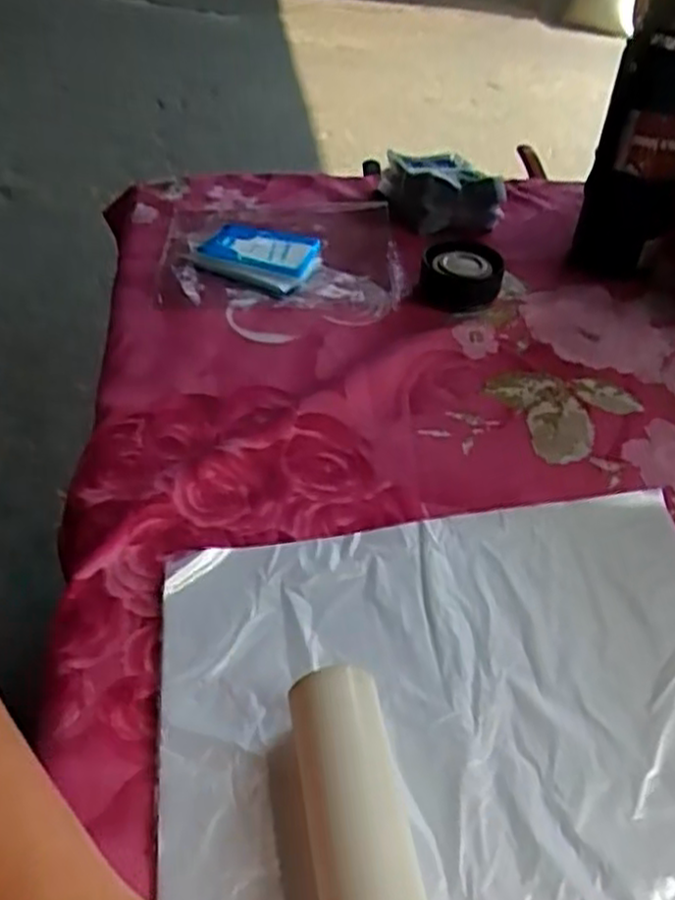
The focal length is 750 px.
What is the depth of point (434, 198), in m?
0.699
